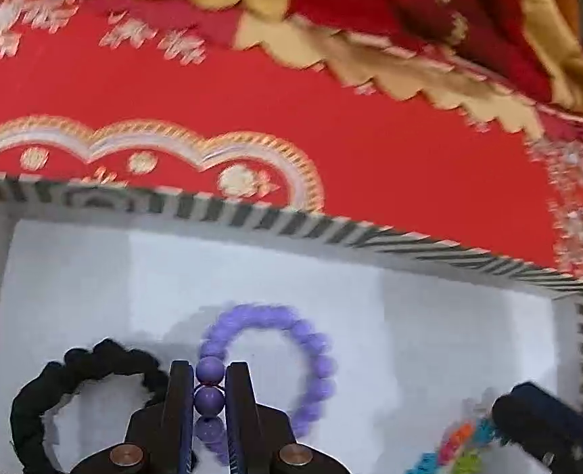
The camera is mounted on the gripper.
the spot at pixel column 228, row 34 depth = 9 inches.
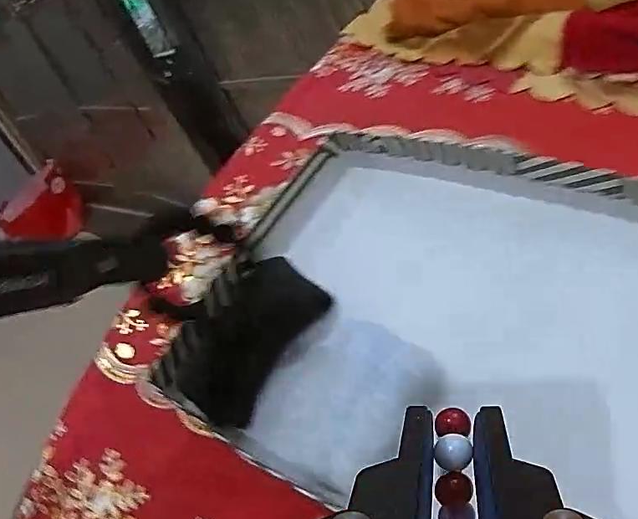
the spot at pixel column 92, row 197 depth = 91 inches.
